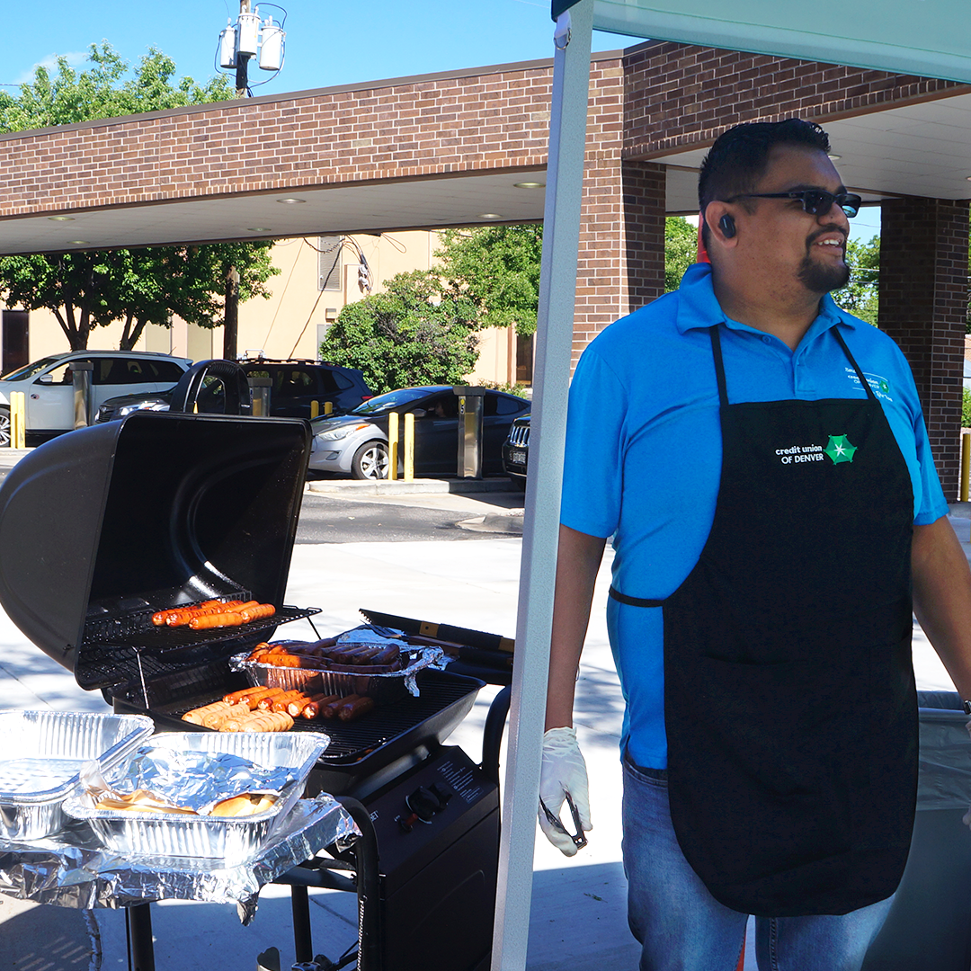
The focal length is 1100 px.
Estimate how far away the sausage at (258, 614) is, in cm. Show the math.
Opposite edges: (240, 615), (275, 607)
Actual span ≈ 9.6 cm
Apparent span = √((275 − 240)² + (615 − 607)²) = 36 px
Distance = focal length × actual span / apparent span = 1100 × 9.6 / 36 = 293.3 cm
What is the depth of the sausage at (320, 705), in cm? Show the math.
Opposite edges: (303, 717), (335, 695)
Actual span ≈ 9.7 cm
Apparent span = √((335 − 303)² + (717 − 695)²) = 39 px
Distance = focal length × actual span / apparent span = 1100 × 9.7 / 39 = 273.6 cm
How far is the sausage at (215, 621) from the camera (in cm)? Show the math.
Opposite edges: (188, 623), (242, 618)
Actual span ≈ 14.3 cm
Apparent span = √((242 − 188)² + (623 − 618)²) = 54 px
Distance = focal length × actual span / apparent span = 1100 × 14.3 / 54 = 291.3 cm
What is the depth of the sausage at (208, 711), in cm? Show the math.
Opposite edges: (183, 720), (228, 704)
Actual span ≈ 11.8 cm
Apparent span = √((228 − 183)² + (720 − 704)²) = 48 px
Distance = focal length × actual span / apparent span = 1100 × 11.8 / 48 = 270.4 cm
